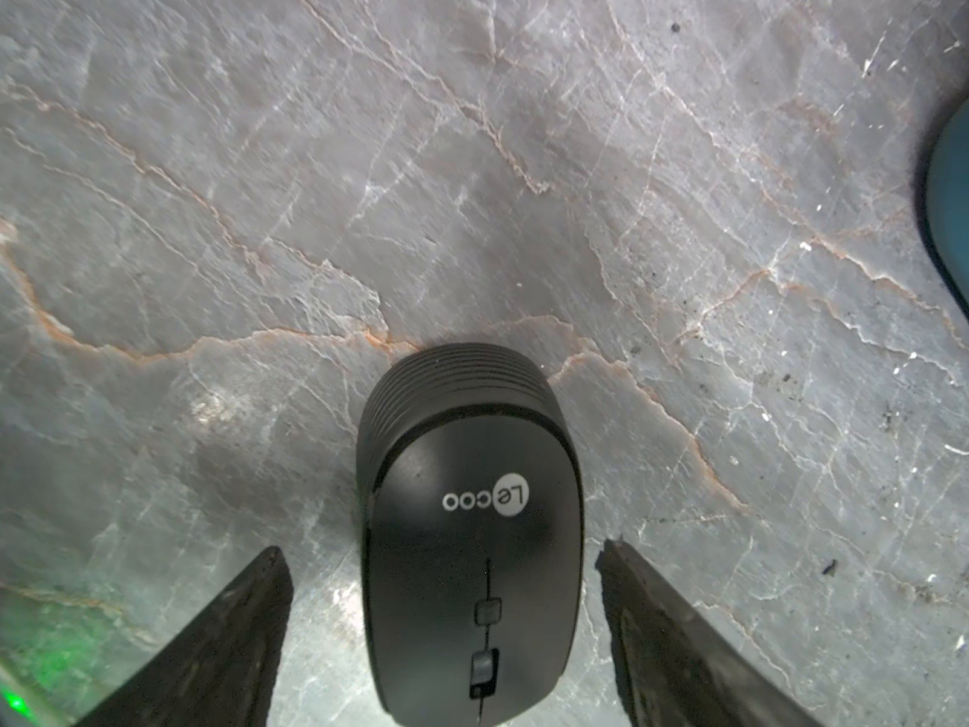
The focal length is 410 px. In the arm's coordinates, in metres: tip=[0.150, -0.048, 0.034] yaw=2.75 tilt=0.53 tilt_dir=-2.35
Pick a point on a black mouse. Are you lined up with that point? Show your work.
Black mouse: pixel (474, 547)
Spot straight below the gripper: (445, 575)
Gap right in the picture ≈ 0.007 m
Gap up in the picture ≈ 0.006 m
Picture right, in the arm's axes = (cos(yaw), sin(yaw)) = (cos(2.75), sin(2.75)) = (-0.924, 0.382)
Picture up, in the arm's axes = (-sin(yaw), cos(yaw)) = (-0.382, -0.924)
Move = gap right × picture right + gap up × picture up = 0.007 × (-0.924, 0.382) + 0.006 × (-0.382, -0.924) = (-0.009, -0.003) m
Goal = tip + move = (0.150, -0.048) + (-0.009, -0.003) = (0.141, -0.051) m
Length of the move = √((-0.009)² + (-0.003)²) = 0.009 m
Lined up (within 0.02 m)? 0.009 < 0.02, so yes
